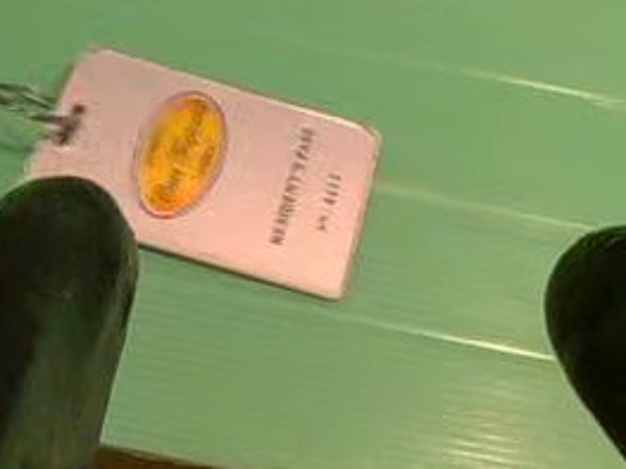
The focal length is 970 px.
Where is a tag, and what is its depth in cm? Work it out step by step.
Pixel: (208, 165)
Edge pixels: (63, 127), (362, 217)
Size in pixels = sqrt((362 - 63)**2 + (217 - 127)**2) = 312 px
Physical size ~ 7.0 cm
Distance from the camera = focal length * physical size / size in pixels = 970 * 7.0 / 312 = 21.8 cm
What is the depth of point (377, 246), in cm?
21.2
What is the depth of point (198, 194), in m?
0.212
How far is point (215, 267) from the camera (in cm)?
20.4
